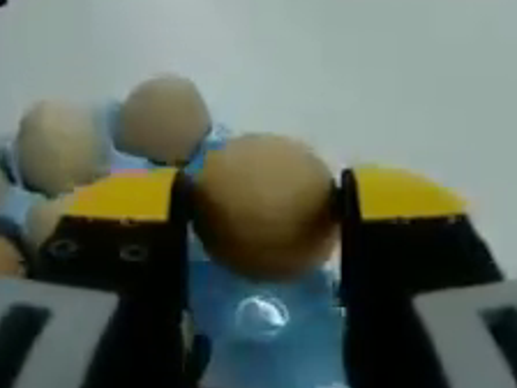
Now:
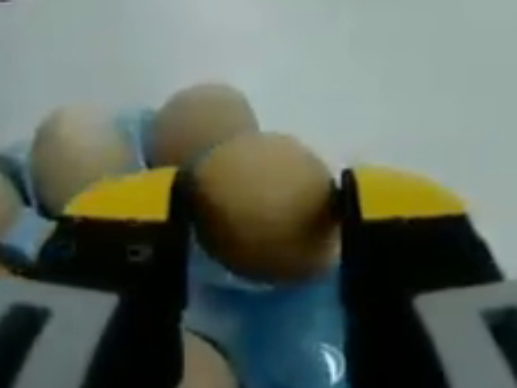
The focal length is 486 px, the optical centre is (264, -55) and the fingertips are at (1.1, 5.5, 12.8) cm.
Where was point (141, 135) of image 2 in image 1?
[109, 121]
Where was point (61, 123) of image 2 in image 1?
[43, 116]
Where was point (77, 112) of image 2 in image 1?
[57, 105]
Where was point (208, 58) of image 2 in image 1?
[173, 61]
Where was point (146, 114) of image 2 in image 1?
[114, 104]
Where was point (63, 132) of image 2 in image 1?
[45, 124]
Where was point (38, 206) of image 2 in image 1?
[22, 184]
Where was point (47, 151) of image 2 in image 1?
[31, 140]
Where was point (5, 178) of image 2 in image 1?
out of view
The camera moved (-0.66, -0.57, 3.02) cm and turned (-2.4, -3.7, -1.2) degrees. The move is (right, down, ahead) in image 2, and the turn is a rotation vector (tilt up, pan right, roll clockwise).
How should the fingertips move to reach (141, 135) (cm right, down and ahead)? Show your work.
Same point in image 1: (109, 121)
Lens distortion: significant, but it mostly cancels in the depth
With the camera's turn undone = (109, 121) rotated by (2.4, 3.7, 1.2) degrees = (142, 92)
Shift in y = 92 - 135 = -43 px
Pixels from centre = 92 - (-55) = 147 px
Depth = (focal length · move down - pixels from centre · move ahead) / shift = (486 · (-0.57) - 147 · 3.02) / (-43) = (-277.02 - 443.94) / (-43) = -720.96 / (-43) = 16.8 cm
Right of the camera ≈ -4.6 cm
Down from the camera ≈ 7.1 cm
Offset = (right, down, depth) - fingertips = (-4.6, 7.1, 16.8) - (1.1, 5.5, 12.8) = (-5.7, 1.6, 4.0) cm
Would closing now pinch that exact spot? no
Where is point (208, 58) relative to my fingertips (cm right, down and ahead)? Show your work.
Same point in image 1: (173, 61)
Lens distortion: small
With the camera's turn undone = (173, 61) rotated by (2.4, 3.7, 1.2) degrees = (204, 37)
Shift in y = 37 - 58 = -21 px
Pixels from centre = 37 - (-55) = 92 px
Depth = (focal length · move down - pixels from centre · move ahead) / shift = (486 · (-0.57) - 92 · 3.02) / (-21) = (-277.02 - 277.84) / (-21) = -554.86 / (-21) = 26.4 cm
Right of the camera ≈ -3.1 cm
Down from the camera ≈ 6.3 cm
Offset = (right, down, depth) - fingertips = (-3.1, 6.3, 26.4) - (1.1, 5.5, 12.8) = (-4.2, 0.8, 13.6) cm
Would closing now pinch that exact spot? no
